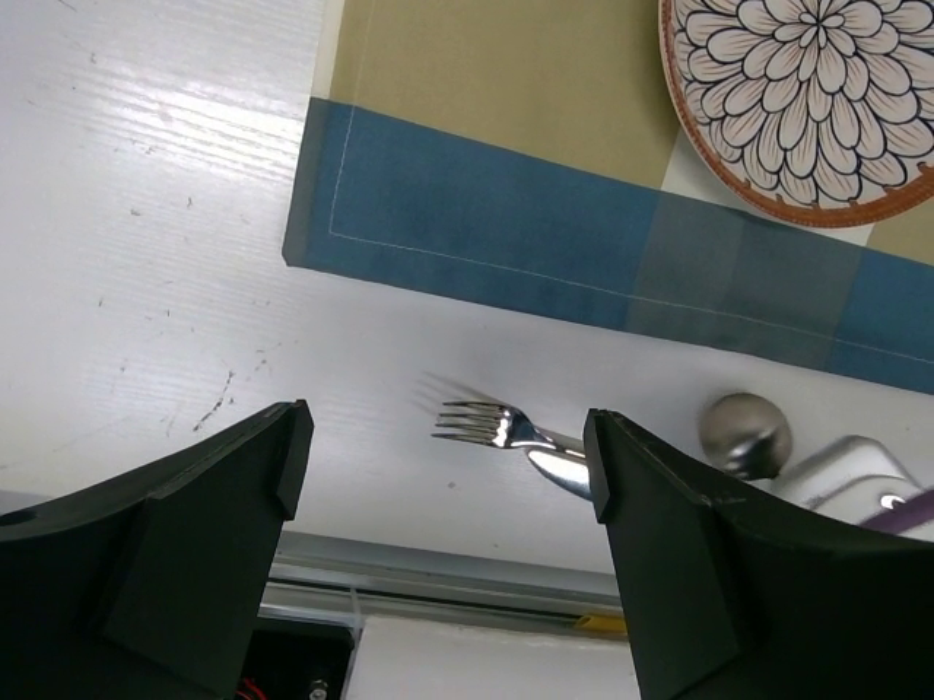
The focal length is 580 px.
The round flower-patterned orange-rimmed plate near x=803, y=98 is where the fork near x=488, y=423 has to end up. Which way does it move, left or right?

right

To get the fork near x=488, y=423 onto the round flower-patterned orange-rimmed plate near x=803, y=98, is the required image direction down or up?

up

